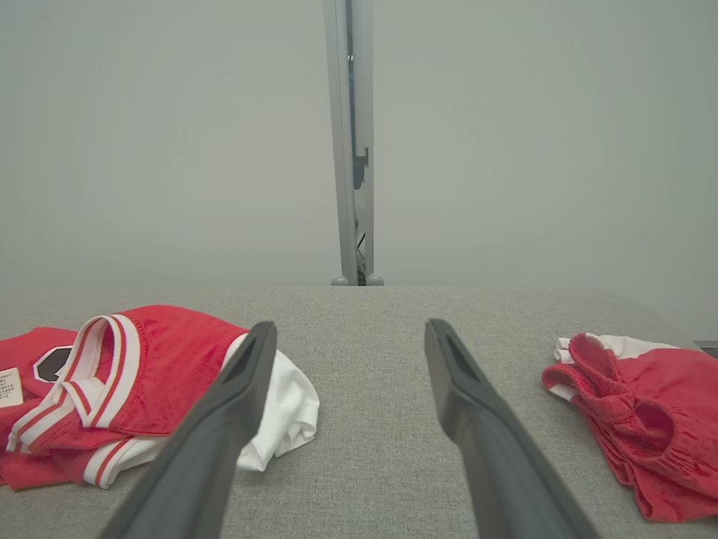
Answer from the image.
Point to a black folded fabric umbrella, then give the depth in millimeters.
I can't answer that: there isn't a black folded fabric umbrella in the photo.
